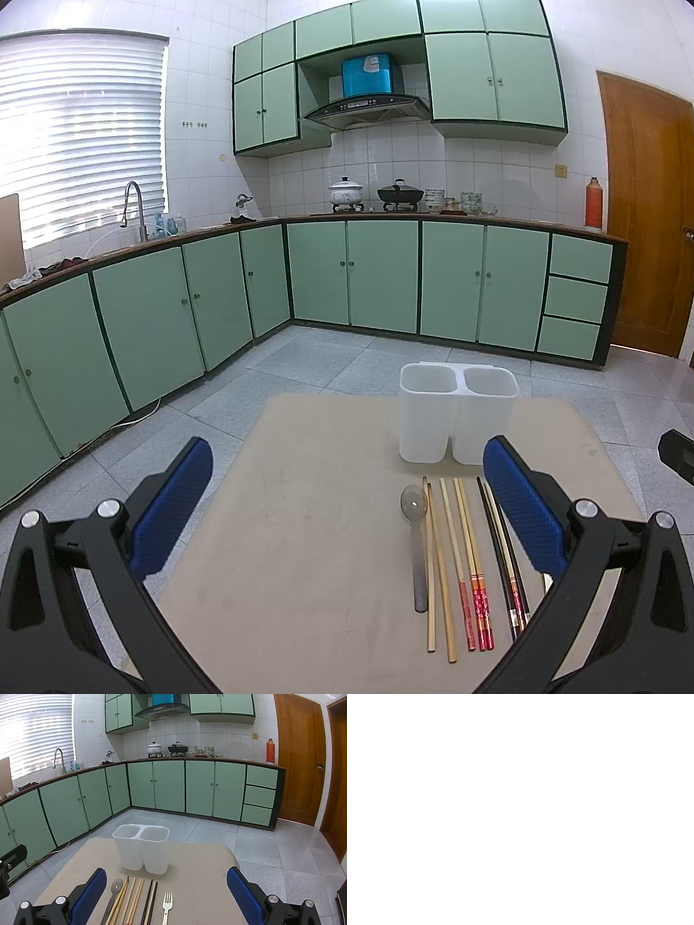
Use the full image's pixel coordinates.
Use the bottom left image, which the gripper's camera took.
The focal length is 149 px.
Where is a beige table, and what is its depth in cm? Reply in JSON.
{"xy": [203, 903], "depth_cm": 31.7}
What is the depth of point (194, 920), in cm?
27.7
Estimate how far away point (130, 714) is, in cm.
178.3
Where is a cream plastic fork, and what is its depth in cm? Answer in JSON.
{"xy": [165, 917], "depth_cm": 28.7}
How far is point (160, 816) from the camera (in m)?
2.08
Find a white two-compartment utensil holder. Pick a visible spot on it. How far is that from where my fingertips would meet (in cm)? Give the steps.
Where the fingertips would meet: pixel (167, 866), depth ~ 12.9 cm
White two-compartment utensil holder: pixel (142, 848), depth ~ 38.4 cm
Ahead = object depth - fingertip depth = 38.4 - 12.9 = 25.5 cm
Right of the fingertips ~ -6.5 cm
Down from the fingertips ~ 2.4 cm
Straight-line distance = sqrt(ahead**2 + right**2 + down**2) = sqrt(25.5**2 + (-6.5)**2 + 2.4**2) = 26.4 cm
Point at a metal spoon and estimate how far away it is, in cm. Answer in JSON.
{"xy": [112, 899], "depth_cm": 33.2}
